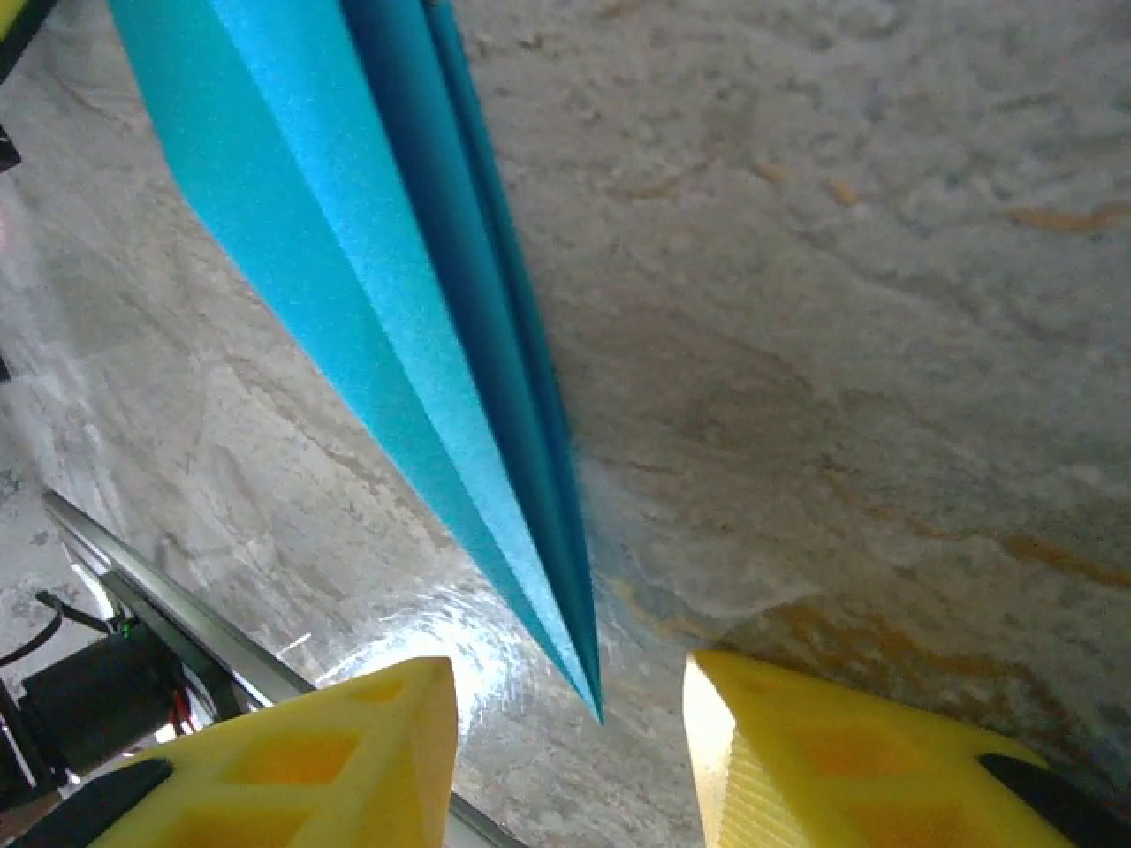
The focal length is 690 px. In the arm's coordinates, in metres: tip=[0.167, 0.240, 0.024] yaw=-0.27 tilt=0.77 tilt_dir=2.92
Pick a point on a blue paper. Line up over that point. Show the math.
Blue paper: at (320, 124)
Where the gripper would land: (601, 664)
Offset right in the image ≈ -0.053 m
Offset up in the image ≈ 0.068 m
Image right, in the arm's axes = (cos(yaw), sin(yaw)) = (cos(-0.27), sin(-0.27)) = (0.964, -0.267)
Image up, in the arm's axes = (-sin(yaw), cos(yaw)) = (0.267, 0.964)
Move = offset right * image right + offset up * image up = -0.053 * (0.964, -0.267) + 0.068 * (0.267, 0.964) = (-0.033, 0.080) m
New position = tip + move = (0.167, 0.240) + (-0.033, 0.080) = (0.134, 0.320) m
Distance to move = sqrt((-0.033)^2 + 0.080^2) = 0.087 m
Lined up before moving (within 0.02 m)? 0.087 >= 0.02, so no
